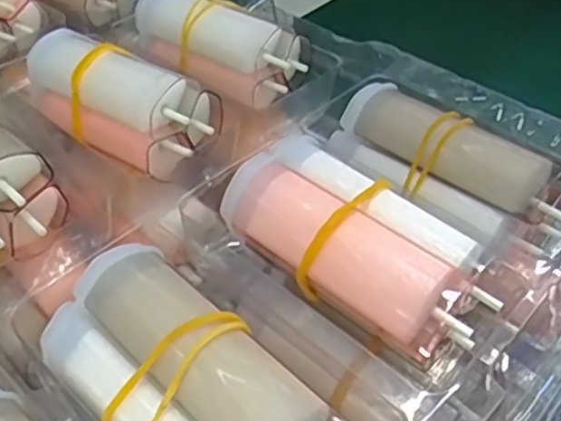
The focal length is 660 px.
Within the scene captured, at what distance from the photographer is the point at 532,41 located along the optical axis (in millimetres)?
663

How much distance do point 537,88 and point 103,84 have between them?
597 mm

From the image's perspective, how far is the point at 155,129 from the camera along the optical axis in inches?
7.79

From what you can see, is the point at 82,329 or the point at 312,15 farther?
the point at 312,15

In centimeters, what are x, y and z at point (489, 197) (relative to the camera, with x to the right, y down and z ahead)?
(5.7, -0.4, 18.5)

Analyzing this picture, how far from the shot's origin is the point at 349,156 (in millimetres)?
208

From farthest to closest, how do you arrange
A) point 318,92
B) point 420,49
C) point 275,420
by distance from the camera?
point 420,49, point 318,92, point 275,420

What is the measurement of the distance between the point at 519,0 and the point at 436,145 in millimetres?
512

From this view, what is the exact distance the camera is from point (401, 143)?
20.2 centimetres

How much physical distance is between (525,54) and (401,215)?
0.58 metres

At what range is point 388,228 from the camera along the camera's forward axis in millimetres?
166

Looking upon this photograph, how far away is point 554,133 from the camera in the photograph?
21.3 centimetres

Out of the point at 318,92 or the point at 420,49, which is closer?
the point at 318,92

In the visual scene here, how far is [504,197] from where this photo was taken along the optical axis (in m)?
0.18

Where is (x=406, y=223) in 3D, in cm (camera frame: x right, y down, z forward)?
(3.1, 0.3, 16.6)

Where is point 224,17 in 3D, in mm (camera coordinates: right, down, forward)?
(-20, -70, 236)

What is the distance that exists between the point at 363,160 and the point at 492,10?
53.5 cm

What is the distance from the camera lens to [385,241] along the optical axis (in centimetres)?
16.2

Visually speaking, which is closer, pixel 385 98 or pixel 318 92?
pixel 385 98

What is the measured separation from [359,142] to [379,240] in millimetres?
53

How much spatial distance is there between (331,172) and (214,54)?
8.5cm

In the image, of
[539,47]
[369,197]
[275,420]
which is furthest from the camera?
[539,47]

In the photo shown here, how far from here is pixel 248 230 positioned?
0.18m
